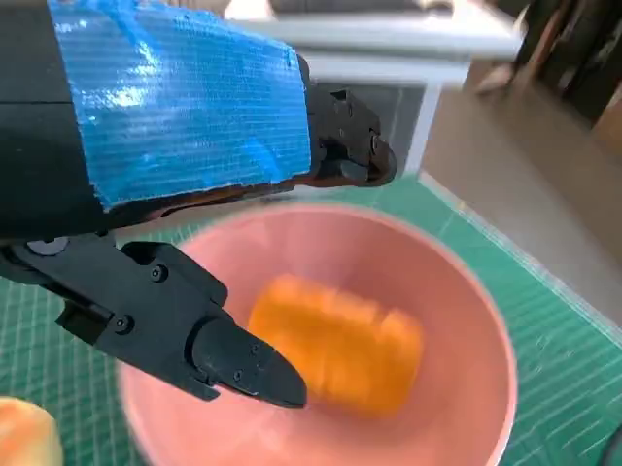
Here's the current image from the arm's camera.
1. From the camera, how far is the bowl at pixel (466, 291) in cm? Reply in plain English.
The camera's distance to the bowl at pixel (466, 291) comes out to 23.5 centimetres.
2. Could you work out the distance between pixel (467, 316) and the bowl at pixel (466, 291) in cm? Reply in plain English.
The distance of pixel (467, 316) from the bowl at pixel (466, 291) is about 1.5 centimetres.
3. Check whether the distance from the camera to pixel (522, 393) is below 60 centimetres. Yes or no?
yes
